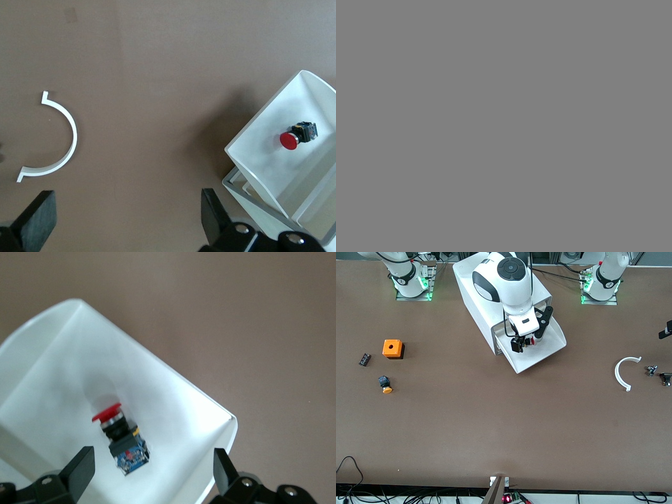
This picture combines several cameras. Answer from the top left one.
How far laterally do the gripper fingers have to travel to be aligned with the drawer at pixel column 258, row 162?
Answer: right 249 millimeters
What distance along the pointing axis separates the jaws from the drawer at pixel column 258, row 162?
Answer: ~350 millimeters
